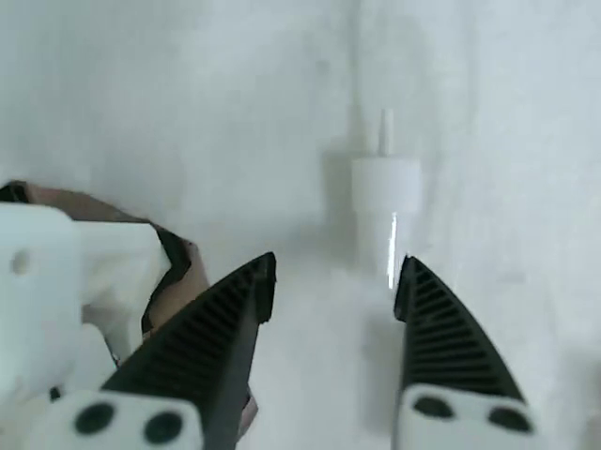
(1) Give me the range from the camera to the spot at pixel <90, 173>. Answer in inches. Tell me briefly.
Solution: The camera is separated from the spot at pixel <90, 173> by 7.2in.
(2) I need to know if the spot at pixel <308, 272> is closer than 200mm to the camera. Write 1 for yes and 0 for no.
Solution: 1
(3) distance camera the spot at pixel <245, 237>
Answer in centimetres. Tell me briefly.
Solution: The depth of the spot at pixel <245, 237> is 17.6cm.
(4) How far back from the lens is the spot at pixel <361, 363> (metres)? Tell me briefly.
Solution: In this image, the depth of the spot at pixel <361, 363> is roughly 0.169m.
